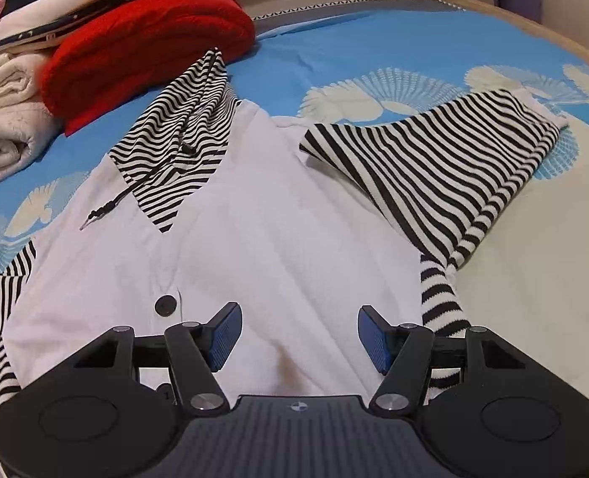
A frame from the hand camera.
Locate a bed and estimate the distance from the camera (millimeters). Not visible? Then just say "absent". (387, 48), 550 millimetres
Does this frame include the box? no
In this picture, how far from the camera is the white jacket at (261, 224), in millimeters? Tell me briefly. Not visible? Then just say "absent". Around 277 millimetres.
